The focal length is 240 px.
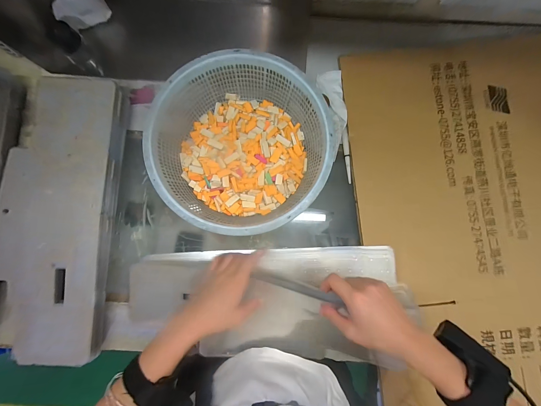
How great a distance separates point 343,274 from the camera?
39.8cm

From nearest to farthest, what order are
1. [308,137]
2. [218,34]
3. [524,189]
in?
[308,137], [524,189], [218,34]

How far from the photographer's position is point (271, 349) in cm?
36.2

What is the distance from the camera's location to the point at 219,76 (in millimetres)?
369

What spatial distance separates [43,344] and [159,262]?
184 mm

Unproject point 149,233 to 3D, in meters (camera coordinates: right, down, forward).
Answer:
(-0.296, 0.074, 0.577)

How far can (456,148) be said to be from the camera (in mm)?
411

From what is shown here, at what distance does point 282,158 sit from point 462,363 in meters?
0.335

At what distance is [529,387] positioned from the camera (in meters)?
0.364

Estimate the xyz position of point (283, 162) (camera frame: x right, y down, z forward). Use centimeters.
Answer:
(2.1, -6.7, 39.0)

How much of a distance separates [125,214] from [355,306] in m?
0.395

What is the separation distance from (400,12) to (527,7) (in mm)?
204

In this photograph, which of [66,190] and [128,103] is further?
[128,103]

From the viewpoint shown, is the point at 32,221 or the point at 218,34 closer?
the point at 32,221

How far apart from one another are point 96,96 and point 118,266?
0.915 ft

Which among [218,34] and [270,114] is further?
[218,34]

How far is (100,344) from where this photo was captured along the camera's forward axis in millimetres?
365

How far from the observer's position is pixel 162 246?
62.9 centimetres

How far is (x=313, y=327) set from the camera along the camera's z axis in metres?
0.371

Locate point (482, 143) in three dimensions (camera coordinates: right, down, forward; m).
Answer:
(0.369, -0.103, 0.410)

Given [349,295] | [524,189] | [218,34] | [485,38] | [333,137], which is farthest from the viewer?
[218,34]

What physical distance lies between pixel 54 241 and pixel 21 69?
35.7 centimetres

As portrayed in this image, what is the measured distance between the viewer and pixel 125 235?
41.6cm
